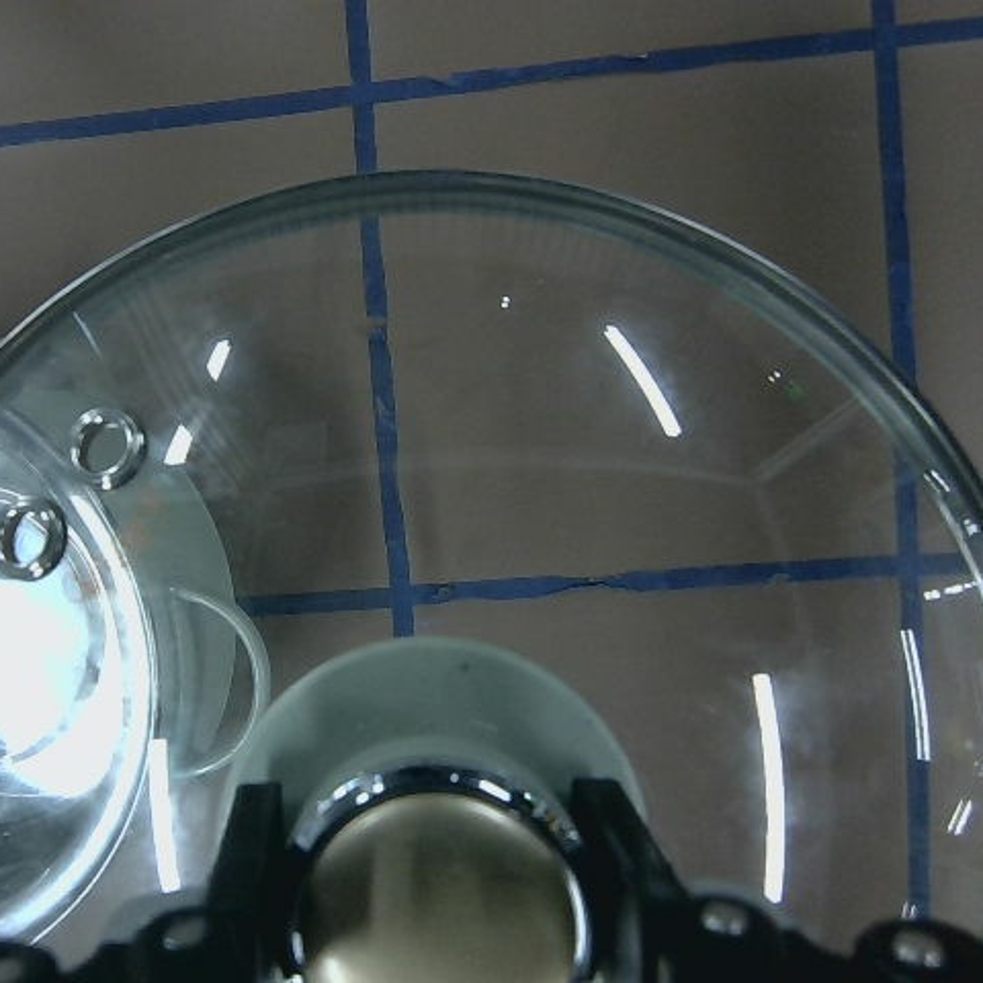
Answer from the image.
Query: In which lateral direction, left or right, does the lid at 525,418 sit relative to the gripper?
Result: right
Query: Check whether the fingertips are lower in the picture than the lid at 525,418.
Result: yes
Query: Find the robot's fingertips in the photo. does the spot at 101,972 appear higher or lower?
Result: lower
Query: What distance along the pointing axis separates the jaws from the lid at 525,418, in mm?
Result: 292
